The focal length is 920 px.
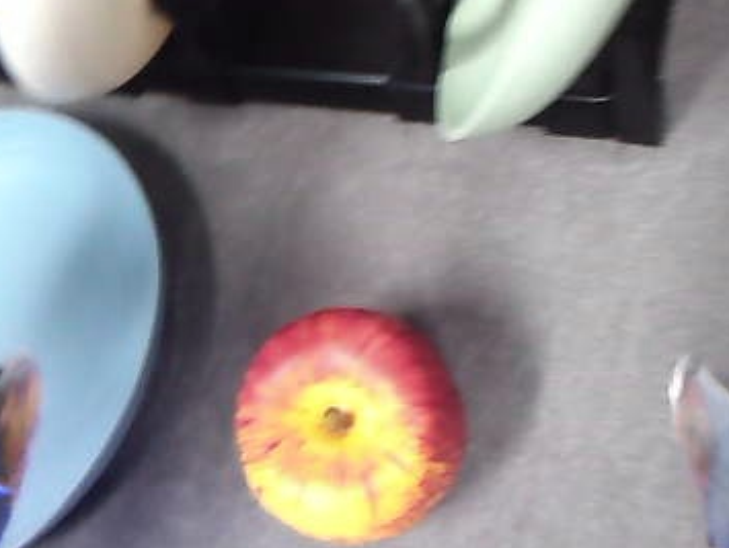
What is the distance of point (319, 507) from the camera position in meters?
0.267

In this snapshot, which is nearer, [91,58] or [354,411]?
[354,411]

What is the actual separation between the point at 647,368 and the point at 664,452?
27mm

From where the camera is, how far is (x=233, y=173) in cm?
38.7

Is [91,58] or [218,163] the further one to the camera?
[218,163]

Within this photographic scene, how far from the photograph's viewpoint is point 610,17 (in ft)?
0.710

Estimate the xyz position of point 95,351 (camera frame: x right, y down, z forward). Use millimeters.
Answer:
(-108, 31, 376)

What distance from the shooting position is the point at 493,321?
32.8 centimetres

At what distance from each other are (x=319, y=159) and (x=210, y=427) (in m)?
0.114

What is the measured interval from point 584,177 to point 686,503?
11.4 cm

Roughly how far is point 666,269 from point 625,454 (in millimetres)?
63

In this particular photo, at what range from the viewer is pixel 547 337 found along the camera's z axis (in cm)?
32.0

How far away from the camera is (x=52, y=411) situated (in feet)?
1.234

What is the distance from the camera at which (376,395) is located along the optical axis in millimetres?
270

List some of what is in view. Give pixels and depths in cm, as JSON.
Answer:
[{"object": "apple", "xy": [350, 423], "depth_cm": 27.4}]

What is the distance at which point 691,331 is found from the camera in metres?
0.304

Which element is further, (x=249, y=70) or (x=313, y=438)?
(x=249, y=70)

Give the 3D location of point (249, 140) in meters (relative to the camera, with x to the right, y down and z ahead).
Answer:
(-0.049, -0.057, 0.388)
